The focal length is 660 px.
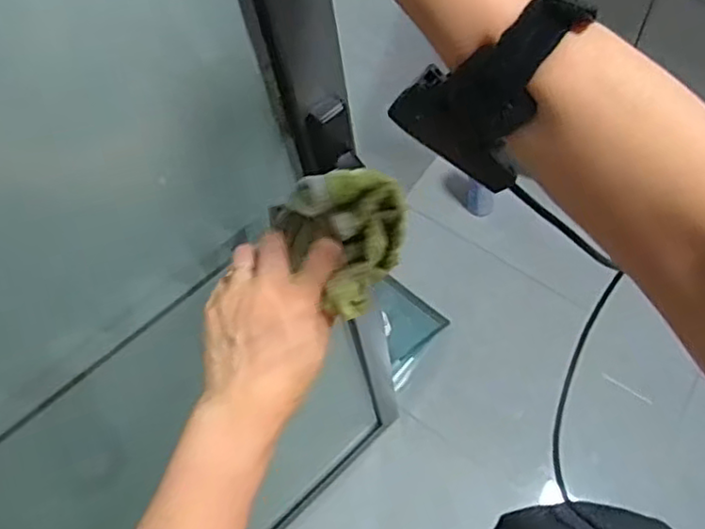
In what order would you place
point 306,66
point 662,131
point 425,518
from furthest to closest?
point 425,518 > point 306,66 > point 662,131

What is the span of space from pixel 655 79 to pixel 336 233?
23.3cm

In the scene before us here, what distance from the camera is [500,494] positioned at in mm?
1296

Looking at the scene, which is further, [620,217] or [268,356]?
[268,356]

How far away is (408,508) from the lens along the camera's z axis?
1.332 meters

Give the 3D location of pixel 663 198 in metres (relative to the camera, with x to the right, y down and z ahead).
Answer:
(0.119, -0.026, 0.237)

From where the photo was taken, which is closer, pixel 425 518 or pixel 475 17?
pixel 475 17

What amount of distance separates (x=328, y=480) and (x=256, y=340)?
999 mm

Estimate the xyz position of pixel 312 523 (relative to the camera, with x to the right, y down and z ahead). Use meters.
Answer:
(-0.063, 0.469, 1.323)

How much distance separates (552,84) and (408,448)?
3.919ft

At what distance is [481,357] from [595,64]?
47.80 inches

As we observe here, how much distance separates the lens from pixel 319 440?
1.353 metres

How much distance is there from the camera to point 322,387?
4.477 ft

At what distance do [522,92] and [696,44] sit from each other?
3.125 ft

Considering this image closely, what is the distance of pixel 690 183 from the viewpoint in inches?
8.99

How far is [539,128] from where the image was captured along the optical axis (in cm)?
26.0

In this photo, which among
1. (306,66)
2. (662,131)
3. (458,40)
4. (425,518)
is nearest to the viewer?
(662,131)

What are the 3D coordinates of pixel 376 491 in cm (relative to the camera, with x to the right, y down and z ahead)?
(5.8, 42.4, 134.2)

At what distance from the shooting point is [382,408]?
1316mm

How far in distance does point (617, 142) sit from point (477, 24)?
2.88 inches

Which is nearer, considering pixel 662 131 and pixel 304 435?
pixel 662 131

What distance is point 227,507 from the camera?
0.376 metres

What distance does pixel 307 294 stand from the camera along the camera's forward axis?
16.93 inches
